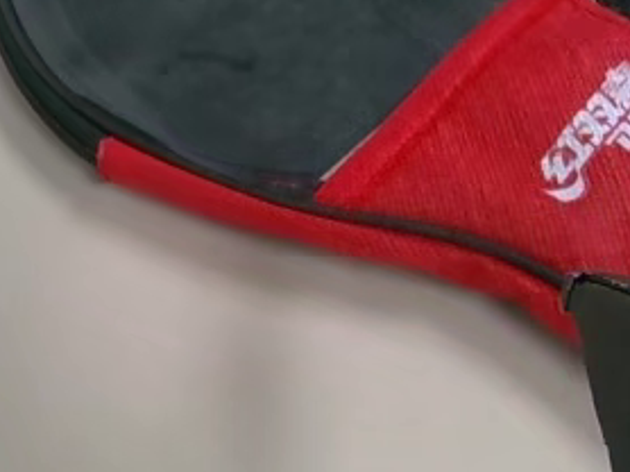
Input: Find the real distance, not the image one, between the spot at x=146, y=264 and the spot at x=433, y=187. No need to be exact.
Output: Roughly 3 inches.
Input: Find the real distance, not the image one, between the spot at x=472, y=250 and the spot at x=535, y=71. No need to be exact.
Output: Roughly 2 inches.
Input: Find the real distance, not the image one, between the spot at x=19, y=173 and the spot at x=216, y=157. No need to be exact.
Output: Roughly 2 inches.
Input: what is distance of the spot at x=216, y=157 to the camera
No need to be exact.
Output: Roughly 8 inches.
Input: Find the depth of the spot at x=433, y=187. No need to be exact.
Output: Roughly 8 inches.
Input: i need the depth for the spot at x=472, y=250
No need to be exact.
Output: Roughly 8 inches.
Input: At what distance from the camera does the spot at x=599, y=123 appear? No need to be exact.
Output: Roughly 8 inches.
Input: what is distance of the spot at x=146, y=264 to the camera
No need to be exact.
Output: Roughly 8 inches.
